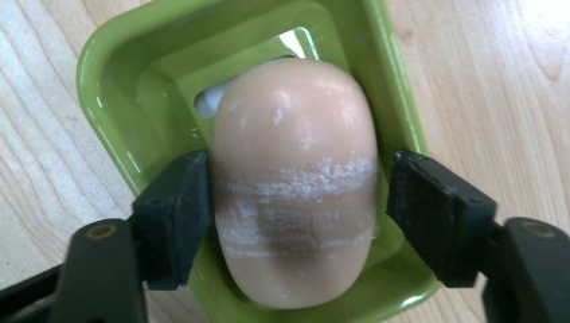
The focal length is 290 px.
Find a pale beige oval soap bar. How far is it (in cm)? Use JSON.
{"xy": [296, 154], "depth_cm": 7.8}
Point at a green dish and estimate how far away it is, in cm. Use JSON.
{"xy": [179, 45], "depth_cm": 9.7}
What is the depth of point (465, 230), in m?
0.068
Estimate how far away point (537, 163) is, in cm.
14.9
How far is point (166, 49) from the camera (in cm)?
9.5
